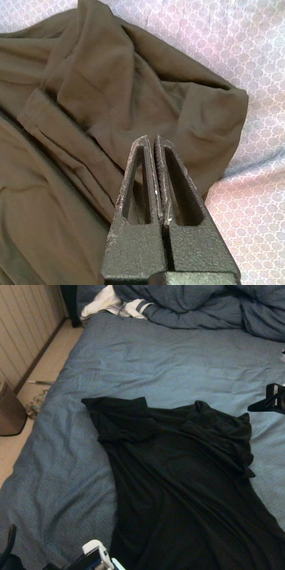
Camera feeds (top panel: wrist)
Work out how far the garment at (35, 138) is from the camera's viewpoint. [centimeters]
25.5 centimeters.
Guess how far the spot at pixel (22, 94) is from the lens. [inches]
10.4 inches.
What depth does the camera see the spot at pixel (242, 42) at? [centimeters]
19.3 centimeters.
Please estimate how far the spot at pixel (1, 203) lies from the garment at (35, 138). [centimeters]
9.8 centimeters.
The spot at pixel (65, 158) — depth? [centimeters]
24.0 centimeters.
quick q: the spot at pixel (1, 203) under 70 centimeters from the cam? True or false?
True.
